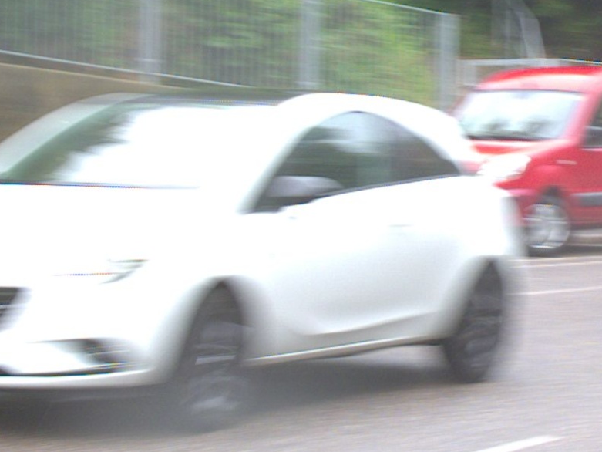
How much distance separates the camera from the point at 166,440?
1098 centimetres

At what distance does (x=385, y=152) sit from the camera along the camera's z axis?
1272cm

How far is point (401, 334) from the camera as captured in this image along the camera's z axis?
495 inches

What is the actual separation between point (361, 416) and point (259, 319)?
2.56 ft

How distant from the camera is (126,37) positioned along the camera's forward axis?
26249 millimetres

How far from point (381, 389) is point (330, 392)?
0.41m

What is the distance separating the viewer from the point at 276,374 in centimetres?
1162

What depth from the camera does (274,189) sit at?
11.8 metres

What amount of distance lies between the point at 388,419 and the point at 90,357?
4.39 feet

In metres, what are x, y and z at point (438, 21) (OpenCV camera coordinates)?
(1.86, -2.75, 35.83)

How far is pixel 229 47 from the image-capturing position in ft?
88.7

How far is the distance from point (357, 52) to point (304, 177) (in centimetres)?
1674

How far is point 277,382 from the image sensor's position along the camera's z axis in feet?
38.1

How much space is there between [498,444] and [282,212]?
5.16 feet

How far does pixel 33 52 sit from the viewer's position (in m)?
25.3

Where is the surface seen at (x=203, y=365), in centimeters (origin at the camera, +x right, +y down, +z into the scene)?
(-42, 59, 1135)

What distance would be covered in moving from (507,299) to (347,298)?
62.1 inches

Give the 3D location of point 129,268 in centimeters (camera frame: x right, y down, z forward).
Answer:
(-73, 18, 1132)
